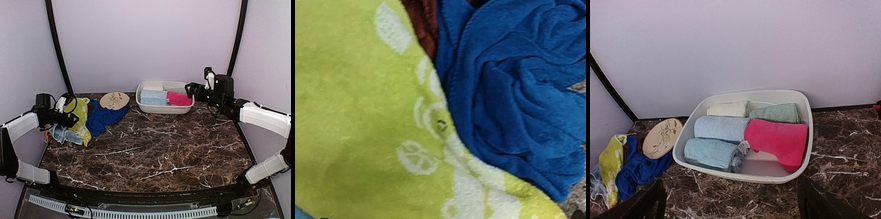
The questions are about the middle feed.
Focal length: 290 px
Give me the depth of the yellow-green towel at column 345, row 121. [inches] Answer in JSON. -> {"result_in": 7.4}
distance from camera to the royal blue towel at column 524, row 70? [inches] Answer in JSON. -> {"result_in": 8.5}
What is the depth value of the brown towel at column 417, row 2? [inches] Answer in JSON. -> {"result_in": 9.1}
